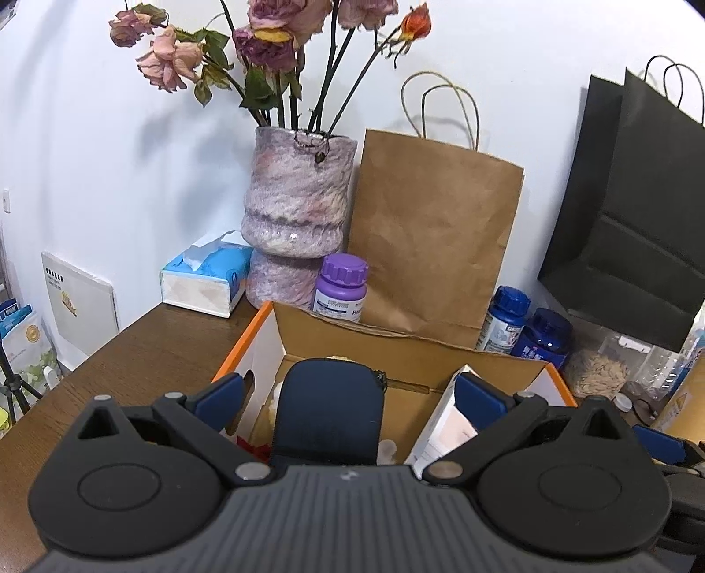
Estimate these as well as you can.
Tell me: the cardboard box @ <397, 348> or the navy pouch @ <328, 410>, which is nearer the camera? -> navy pouch
